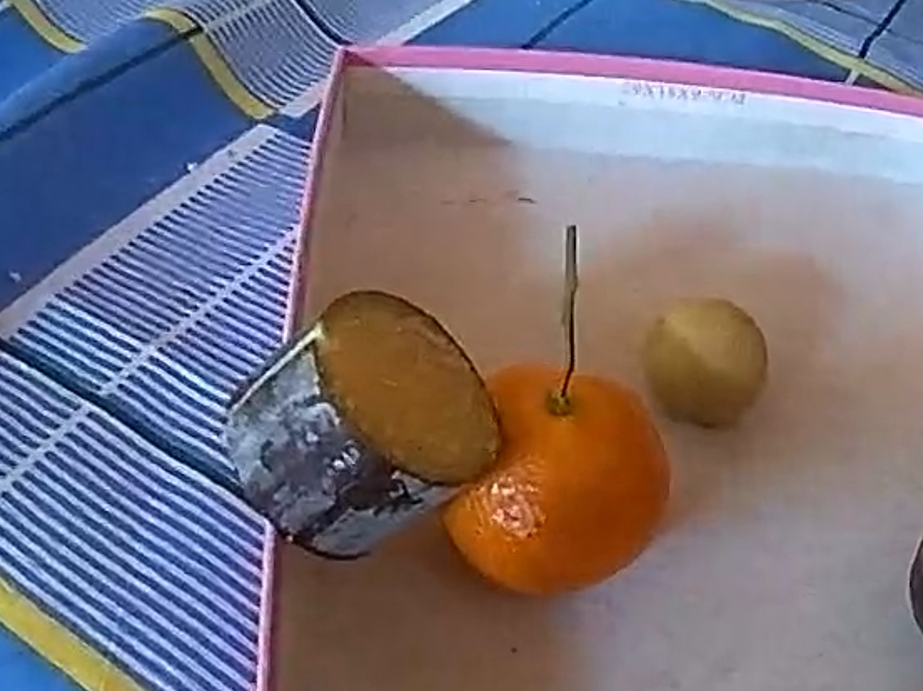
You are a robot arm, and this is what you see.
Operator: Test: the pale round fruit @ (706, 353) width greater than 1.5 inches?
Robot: no
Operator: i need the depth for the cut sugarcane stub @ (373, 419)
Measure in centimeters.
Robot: 14.5
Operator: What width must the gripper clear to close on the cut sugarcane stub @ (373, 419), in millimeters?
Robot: 41
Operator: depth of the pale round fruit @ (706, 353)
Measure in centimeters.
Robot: 20.6
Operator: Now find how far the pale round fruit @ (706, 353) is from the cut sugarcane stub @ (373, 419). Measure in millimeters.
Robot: 85
